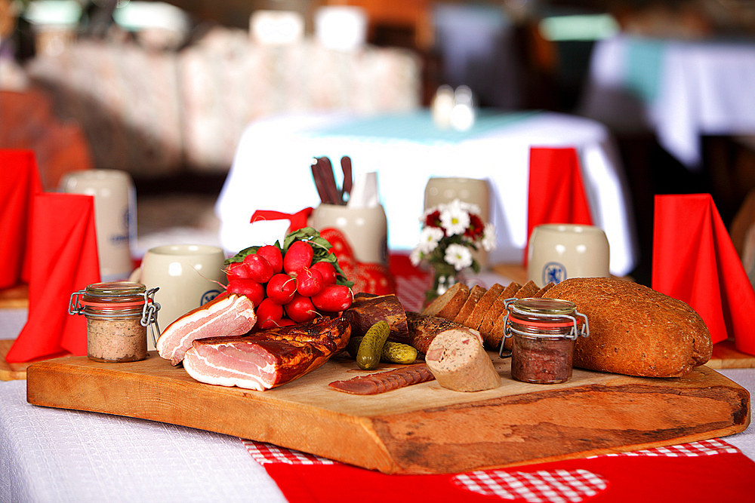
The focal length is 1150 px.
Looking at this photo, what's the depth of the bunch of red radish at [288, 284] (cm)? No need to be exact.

Roughly 128cm

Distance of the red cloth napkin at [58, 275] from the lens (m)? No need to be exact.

Roughly 1.47m

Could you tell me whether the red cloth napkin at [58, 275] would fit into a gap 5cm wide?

No

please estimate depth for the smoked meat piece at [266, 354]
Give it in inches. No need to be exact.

Roughly 46in

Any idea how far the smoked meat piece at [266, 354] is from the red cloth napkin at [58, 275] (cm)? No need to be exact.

Roughly 42cm

